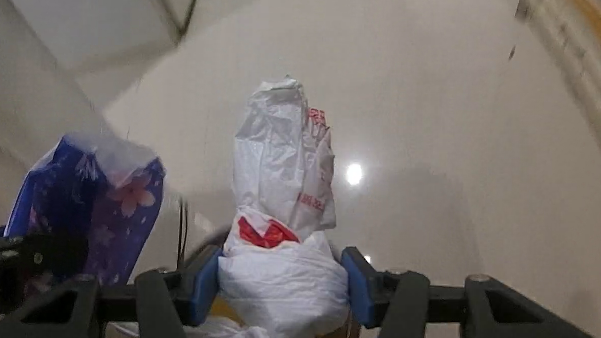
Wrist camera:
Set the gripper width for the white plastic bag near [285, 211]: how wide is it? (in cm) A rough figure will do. 4 cm
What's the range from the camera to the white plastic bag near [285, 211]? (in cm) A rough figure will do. 14 cm
